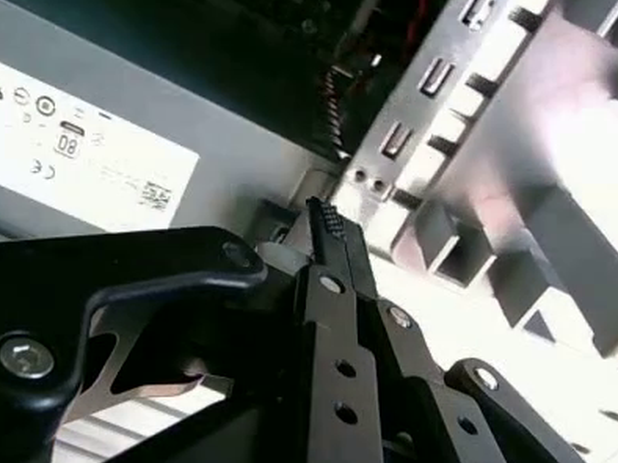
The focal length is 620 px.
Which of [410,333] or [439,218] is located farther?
[439,218]

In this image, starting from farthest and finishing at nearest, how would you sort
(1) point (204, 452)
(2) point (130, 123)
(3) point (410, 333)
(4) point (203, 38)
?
(4) point (203, 38) > (2) point (130, 123) > (3) point (410, 333) > (1) point (204, 452)

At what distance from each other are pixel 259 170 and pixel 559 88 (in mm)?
216

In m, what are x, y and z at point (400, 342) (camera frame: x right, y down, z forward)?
(0.017, 0.021, 0.118)

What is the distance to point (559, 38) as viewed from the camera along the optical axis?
0.344 metres

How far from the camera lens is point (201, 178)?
21.7cm

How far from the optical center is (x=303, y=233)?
15.9 cm

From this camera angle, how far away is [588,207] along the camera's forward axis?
0.387 m

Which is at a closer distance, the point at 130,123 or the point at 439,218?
the point at 130,123

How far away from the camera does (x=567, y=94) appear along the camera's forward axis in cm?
35.7

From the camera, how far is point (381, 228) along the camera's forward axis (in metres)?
0.402

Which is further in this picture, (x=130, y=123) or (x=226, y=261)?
(x=130, y=123)

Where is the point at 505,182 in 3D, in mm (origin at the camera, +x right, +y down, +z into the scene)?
(118, -29, 381)

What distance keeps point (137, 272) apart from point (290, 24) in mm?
262

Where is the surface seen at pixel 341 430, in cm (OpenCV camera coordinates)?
(0.4, 2.6, 8.0)

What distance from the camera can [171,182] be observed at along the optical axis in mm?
218

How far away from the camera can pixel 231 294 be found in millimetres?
111

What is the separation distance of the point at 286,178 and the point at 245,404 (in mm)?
136

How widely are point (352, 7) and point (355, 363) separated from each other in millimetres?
267

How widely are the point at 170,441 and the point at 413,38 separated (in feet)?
0.503

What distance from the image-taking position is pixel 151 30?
24.2cm

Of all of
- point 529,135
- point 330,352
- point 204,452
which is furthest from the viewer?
point 529,135

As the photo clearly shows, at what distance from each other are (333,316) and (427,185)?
0.287 meters
